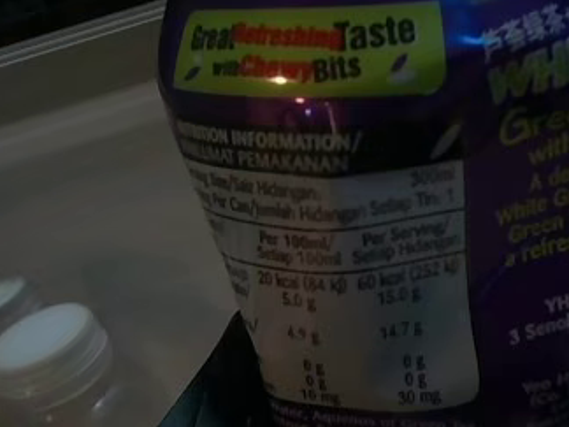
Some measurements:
<question>At what distance from the camera does point (460, 380) appear (mm)? A rough figure will do.</question>
<answer>63</answer>
<question>Is point (25, 424) more remote from the camera than point (97, 157)?</question>
<answer>No.</answer>
<question>Which has more distance from the camera: point (269, 287) or point (85, 199)?</question>
<answer>point (85, 199)</answer>
<question>In this picture, how far from the camera is point (446, 340) (mm)? A rough figure will do.</question>
<answer>62</answer>
